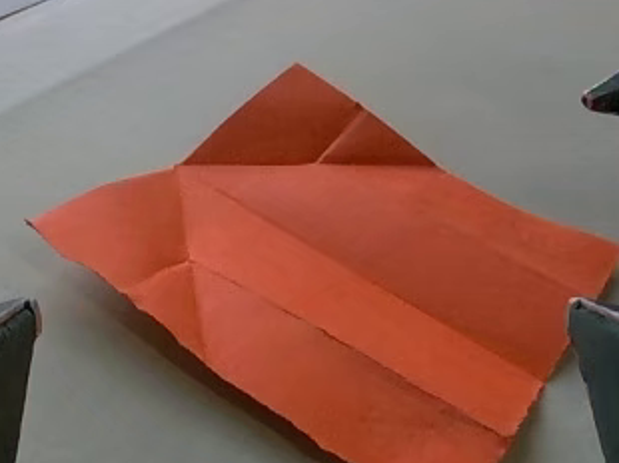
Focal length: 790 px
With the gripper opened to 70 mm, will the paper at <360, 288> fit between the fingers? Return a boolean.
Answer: false
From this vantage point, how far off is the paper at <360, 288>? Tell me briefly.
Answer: In camera coordinates, the paper at <360, 288> has a depth of 246 mm.
